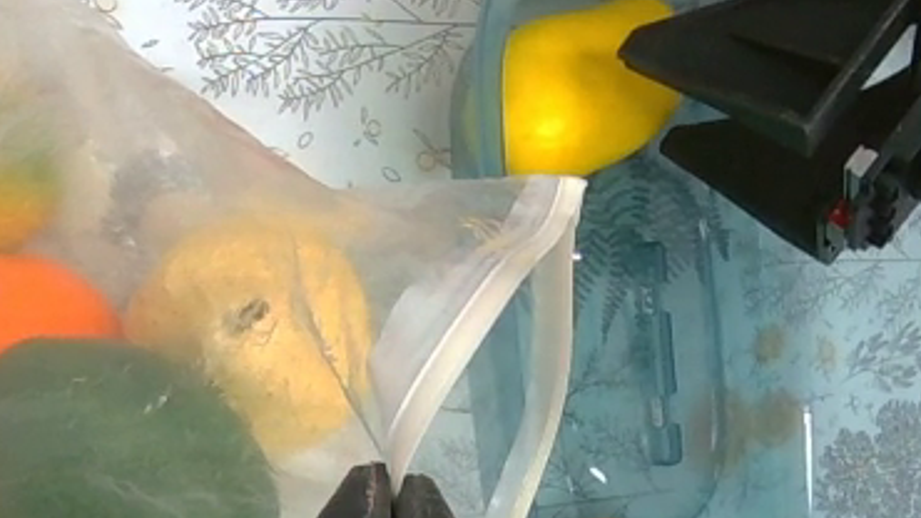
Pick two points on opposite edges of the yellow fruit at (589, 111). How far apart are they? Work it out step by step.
Physical size ≈ 6.3 cm
Edges: (581, 10), (595, 171)
Size in pixels = √((595 − 581)² + (171 − 10)²) = 162 px
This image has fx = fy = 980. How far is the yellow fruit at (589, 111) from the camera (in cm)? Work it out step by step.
Depth = focal length × physical size / size in pixels = 980 × 6.3 / 162 = 38.1 cm
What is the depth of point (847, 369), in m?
0.523
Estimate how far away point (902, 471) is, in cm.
54.7
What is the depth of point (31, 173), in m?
0.277
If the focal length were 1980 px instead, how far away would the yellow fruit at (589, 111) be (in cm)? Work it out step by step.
Depth = focal length × physical size / size in pixels = 1980 × 6.3 / 162 = 77.0 cm
